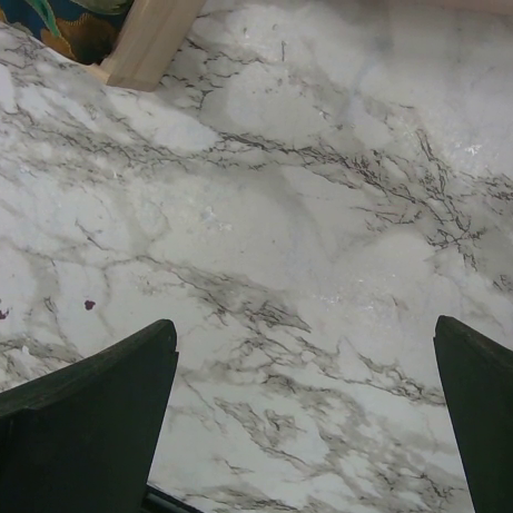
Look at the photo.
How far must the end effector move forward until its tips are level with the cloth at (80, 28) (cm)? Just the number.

13

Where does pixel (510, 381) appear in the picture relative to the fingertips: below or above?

below

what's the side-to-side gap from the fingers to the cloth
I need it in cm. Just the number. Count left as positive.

+10

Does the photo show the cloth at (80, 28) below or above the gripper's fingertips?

above

